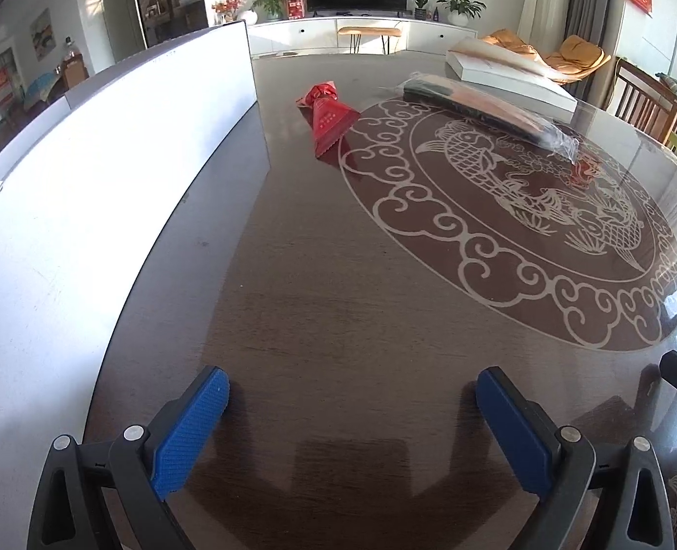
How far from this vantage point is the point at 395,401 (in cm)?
11.0

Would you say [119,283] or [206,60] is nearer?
[119,283]

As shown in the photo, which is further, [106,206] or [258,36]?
[258,36]

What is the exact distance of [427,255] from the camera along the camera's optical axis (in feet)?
0.50

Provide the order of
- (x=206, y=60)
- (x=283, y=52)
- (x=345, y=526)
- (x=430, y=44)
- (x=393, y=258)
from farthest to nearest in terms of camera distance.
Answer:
1. (x=283, y=52)
2. (x=430, y=44)
3. (x=206, y=60)
4. (x=393, y=258)
5. (x=345, y=526)

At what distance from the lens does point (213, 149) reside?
225 millimetres

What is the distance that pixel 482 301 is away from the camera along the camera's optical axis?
5.26 inches

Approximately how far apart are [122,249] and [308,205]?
11.4 cm

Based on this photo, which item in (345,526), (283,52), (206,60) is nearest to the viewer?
(345,526)

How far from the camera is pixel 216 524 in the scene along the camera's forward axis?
0.08 metres

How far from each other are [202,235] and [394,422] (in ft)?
0.48

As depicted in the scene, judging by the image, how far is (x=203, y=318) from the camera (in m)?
0.14

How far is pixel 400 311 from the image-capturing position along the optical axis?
0.436 feet

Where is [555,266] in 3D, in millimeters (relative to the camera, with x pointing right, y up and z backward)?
(128, 6, -144)

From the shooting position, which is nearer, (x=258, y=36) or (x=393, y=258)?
(x=393, y=258)

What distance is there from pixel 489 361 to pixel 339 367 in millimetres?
66

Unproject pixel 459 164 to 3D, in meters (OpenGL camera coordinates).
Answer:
(0.091, 0.084, -0.203)

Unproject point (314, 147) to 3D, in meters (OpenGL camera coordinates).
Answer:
(-0.019, 0.098, -0.217)

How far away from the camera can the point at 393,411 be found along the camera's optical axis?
0.11 meters

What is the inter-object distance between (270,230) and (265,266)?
0.03 m

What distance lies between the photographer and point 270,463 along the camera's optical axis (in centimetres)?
9.6

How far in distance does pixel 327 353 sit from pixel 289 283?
4.1 cm

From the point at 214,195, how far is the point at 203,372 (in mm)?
132
